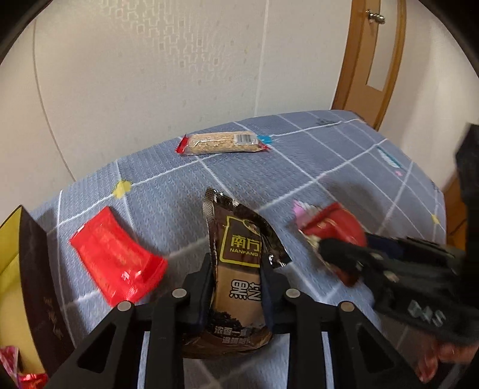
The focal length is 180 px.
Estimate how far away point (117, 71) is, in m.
0.166
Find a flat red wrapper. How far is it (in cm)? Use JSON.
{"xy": [117, 263], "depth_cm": 11.6}
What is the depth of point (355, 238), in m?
0.113
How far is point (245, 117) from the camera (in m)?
0.369
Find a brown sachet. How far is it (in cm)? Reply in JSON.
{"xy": [239, 269], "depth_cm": 9.9}
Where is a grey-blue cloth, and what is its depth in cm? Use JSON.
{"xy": [329, 168], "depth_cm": 23.6}
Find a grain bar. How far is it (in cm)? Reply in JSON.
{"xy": [221, 144], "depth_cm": 22.4}
